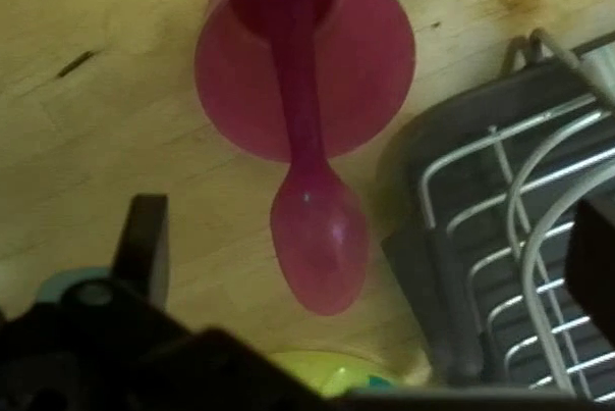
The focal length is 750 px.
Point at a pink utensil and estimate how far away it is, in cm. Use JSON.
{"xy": [306, 35], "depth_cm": 29.6}
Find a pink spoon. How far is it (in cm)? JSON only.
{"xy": [316, 215], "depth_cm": 25.3}
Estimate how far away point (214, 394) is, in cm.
8.7
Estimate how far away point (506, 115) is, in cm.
31.2
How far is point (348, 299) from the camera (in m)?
0.25
